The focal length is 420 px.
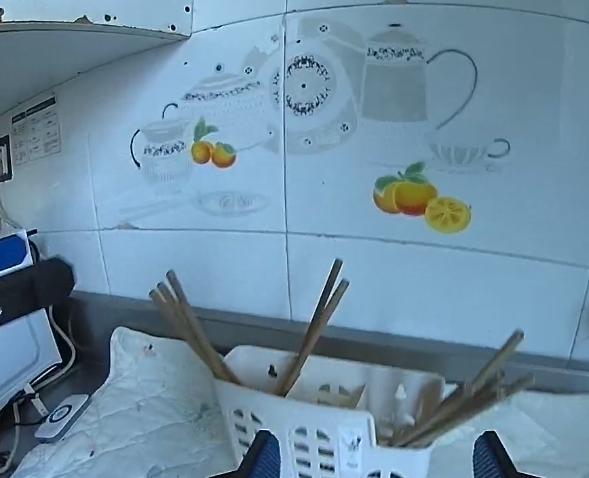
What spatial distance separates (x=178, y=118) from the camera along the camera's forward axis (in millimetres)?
496

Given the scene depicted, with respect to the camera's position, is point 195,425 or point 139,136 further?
point 139,136

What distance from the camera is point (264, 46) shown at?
1.406 feet

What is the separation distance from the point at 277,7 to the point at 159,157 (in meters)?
0.235

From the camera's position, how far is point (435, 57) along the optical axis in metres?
0.362

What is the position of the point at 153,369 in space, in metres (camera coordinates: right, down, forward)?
(-0.213, 0.178, 0.568)

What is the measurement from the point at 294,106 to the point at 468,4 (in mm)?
206

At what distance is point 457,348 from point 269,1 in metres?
0.439

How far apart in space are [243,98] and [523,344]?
41.1cm

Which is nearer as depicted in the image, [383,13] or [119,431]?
[383,13]

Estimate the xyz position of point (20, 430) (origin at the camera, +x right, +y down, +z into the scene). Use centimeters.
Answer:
(-41.1, 23.6, 46.0)

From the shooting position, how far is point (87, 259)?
0.642m

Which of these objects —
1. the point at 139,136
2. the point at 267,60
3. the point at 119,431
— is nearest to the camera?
the point at 267,60

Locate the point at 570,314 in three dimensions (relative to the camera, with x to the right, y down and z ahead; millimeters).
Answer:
(283, 67, 359)

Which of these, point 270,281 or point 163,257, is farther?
point 163,257

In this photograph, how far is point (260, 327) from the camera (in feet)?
1.634

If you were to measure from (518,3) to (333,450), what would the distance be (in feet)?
1.447

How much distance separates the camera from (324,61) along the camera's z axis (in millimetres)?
407

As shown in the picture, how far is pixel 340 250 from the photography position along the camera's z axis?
0.453 metres

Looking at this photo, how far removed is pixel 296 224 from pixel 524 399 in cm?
31.3

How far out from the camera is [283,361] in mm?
376

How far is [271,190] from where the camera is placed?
0.469 metres

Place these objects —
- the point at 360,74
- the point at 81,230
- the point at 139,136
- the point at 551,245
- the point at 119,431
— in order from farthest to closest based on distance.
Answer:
the point at 81,230 → the point at 139,136 → the point at 119,431 → the point at 360,74 → the point at 551,245
